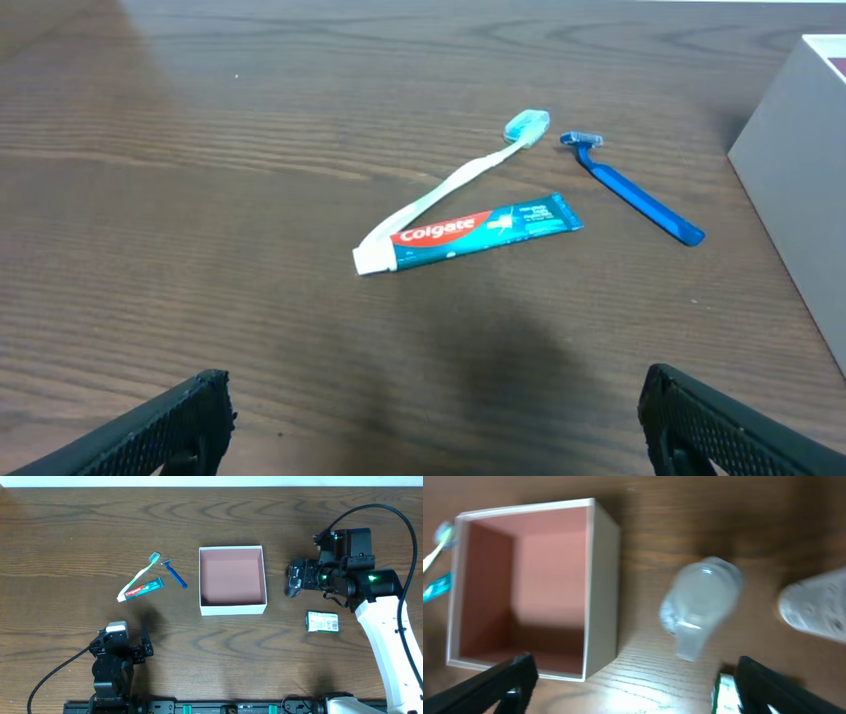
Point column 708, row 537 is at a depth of 279 mm.
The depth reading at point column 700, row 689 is 271 mm.
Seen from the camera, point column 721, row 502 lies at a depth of 277 mm.
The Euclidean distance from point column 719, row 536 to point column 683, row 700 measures 215 mm.
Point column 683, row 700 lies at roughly 275 mm from the camera.
